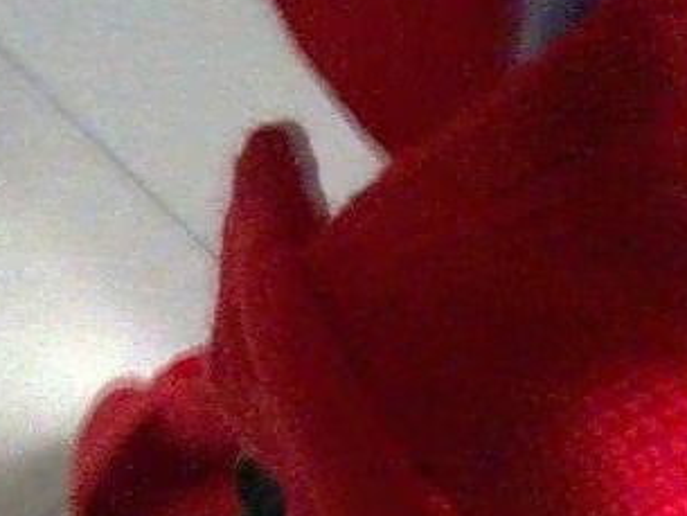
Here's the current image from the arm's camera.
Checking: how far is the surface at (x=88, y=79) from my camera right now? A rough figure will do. 31 inches
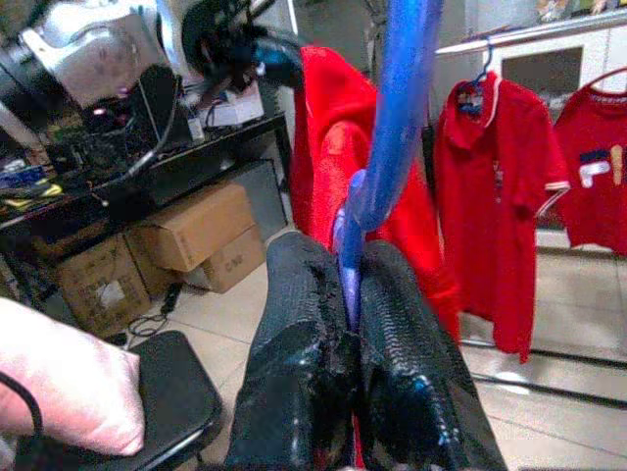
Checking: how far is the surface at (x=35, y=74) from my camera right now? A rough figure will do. 11 inches
